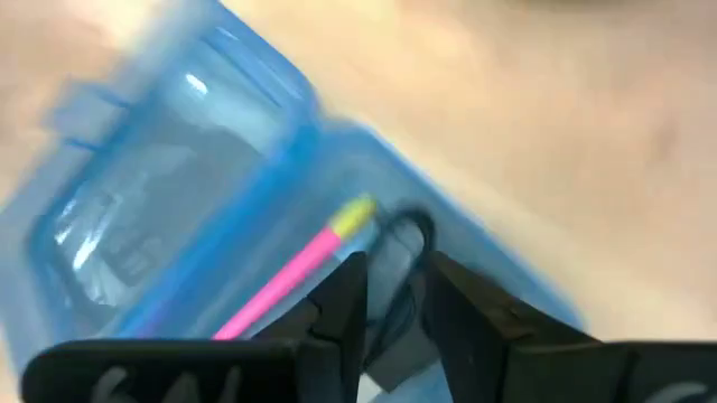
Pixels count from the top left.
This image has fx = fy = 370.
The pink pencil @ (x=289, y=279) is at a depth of 19 cm.
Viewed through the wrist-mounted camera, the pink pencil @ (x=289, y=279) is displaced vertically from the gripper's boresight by 5 cm down.
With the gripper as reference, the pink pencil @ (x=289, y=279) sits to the left.
